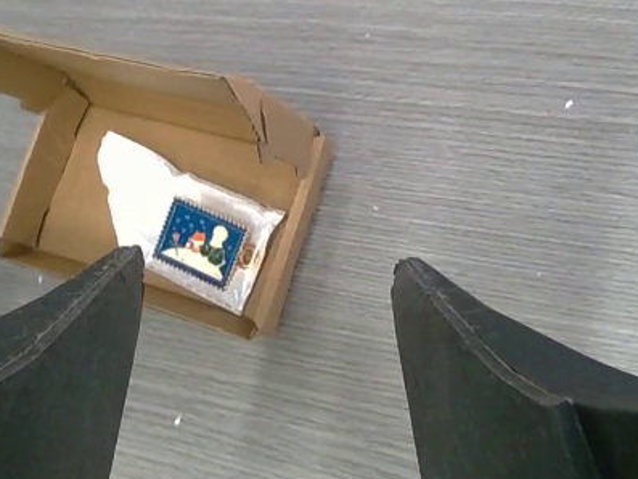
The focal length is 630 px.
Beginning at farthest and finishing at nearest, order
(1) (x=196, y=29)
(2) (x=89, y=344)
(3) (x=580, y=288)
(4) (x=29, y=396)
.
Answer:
(1) (x=196, y=29)
(3) (x=580, y=288)
(2) (x=89, y=344)
(4) (x=29, y=396)

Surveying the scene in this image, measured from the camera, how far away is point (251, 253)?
271mm

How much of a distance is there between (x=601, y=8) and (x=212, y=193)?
187 mm

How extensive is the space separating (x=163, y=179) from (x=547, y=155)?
0.17 metres

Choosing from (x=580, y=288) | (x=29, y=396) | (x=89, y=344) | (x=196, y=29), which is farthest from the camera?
(x=196, y=29)

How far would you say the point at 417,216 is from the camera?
26.8 cm

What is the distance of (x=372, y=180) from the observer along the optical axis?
274 mm

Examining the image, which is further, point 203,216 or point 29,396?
point 203,216

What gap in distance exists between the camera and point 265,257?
271 millimetres

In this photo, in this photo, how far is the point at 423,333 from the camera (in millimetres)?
124

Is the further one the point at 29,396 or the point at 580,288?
the point at 580,288

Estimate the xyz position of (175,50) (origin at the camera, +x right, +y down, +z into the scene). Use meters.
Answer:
(-0.071, -0.094, 0.303)

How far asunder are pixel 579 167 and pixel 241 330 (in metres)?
0.15

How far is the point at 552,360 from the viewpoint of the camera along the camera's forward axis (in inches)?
3.46

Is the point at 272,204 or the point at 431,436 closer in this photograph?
the point at 431,436

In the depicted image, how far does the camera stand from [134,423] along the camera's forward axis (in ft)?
0.89

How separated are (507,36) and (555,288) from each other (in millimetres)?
111

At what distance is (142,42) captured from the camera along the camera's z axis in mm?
307

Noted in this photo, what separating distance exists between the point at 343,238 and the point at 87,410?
0.17 metres

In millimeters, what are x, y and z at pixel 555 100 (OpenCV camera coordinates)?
(99, -59, 267)

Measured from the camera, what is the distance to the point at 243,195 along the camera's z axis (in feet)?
0.92

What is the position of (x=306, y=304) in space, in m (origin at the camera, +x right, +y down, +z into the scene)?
(-0.006, 0.027, 0.268)

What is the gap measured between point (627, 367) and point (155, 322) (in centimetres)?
19.0
